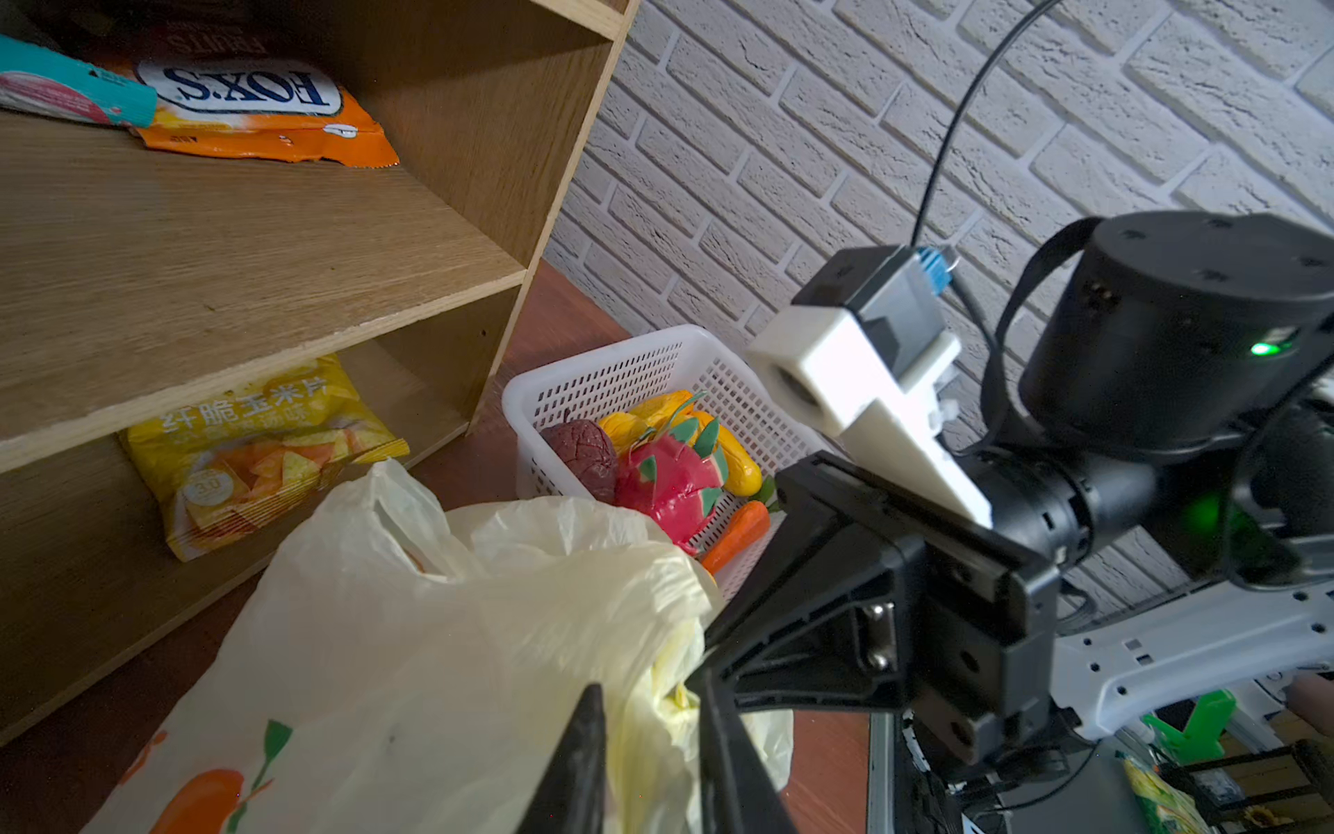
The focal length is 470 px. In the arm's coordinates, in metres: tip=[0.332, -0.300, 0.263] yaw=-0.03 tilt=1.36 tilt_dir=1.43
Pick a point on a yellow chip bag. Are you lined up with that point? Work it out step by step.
Yellow chip bag: pixel (252, 447)
Going straight down, the gripper lands at: (527, 815)
Error right in the picture ≈ -0.175 m
Error up in the picture ≈ 0.178 m
Picture right, in the arm's axes = (cos(yaw), sin(yaw)) = (cos(-0.03), sin(-0.03)) = (1.000, -0.030)
Picture up, in the arm's axes = (-sin(yaw), cos(yaw)) = (0.030, 1.000)
Move = error right · picture right + error up · picture up = -0.175 · (1.000, -0.030) + 0.178 · (0.030, 1.000) = (-0.170, 0.183) m
New position = tip + move = (0.332, -0.300) + (-0.170, 0.183) = (0.162, -0.117) m
Length of the move = √((-0.170)² + 0.183²) = 0.250 m
Lined up (within 0.02 m)? 0.250 ≥ 0.02, so no
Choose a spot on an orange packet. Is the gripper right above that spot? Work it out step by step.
Orange packet: pixel (252, 108)
Going straight down, the gripper lands at: (527, 815)
Error right in the picture ≈ -0.224 m
Error up in the picture ≈ 0.270 m
Picture right, in the arm's axes = (cos(yaw), sin(yaw)) = (cos(-0.03), sin(-0.03)) = (1.000, -0.030)
Picture up, in the arm's axes = (-sin(yaw), cos(yaw)) = (0.030, 1.000)
Move = error right · picture right + error up · picture up = -0.224 · (1.000, -0.030) + 0.270 · (0.030, 1.000) = (-0.216, 0.277) m
New position = tip + move = (0.332, -0.300) + (-0.216, 0.277) = (0.116, -0.023) m
Length of the move = √((-0.216)² + 0.277²) = 0.351 m
Lined up (within 0.02 m)? 0.351 ≥ 0.02, so no
